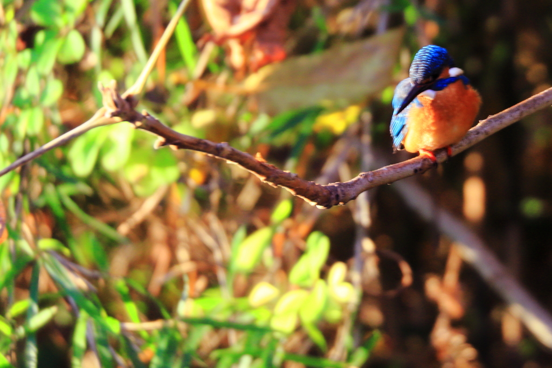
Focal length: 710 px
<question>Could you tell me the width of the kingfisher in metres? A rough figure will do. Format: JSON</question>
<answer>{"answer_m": 0.08}</answer>
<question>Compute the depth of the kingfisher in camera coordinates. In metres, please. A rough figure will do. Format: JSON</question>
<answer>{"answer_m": 0.66}</answer>
